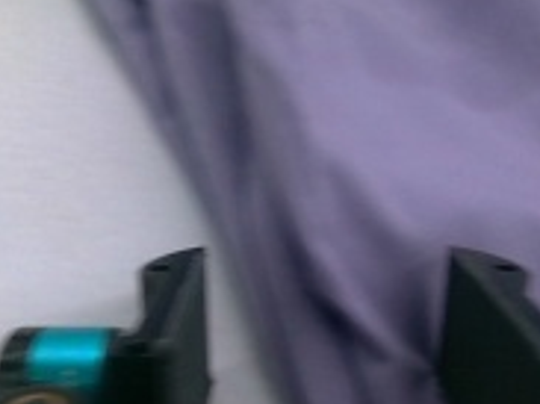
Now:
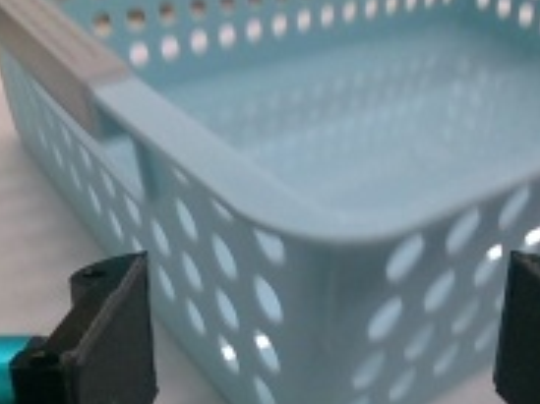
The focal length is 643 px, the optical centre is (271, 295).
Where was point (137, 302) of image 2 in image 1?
on the gripper
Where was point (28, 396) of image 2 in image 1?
on the gripper
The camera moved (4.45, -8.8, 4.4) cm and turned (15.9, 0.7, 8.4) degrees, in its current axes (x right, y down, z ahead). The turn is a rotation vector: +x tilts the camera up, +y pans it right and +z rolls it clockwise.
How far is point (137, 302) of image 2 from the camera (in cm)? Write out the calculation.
In image 1: it moves with the camera, so can't triangulate
Depth ≈ 9.4 cm
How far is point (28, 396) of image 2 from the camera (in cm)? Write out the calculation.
In image 1: it moves with the camera, so can't triangulate
Depth ≈ 7.2 cm
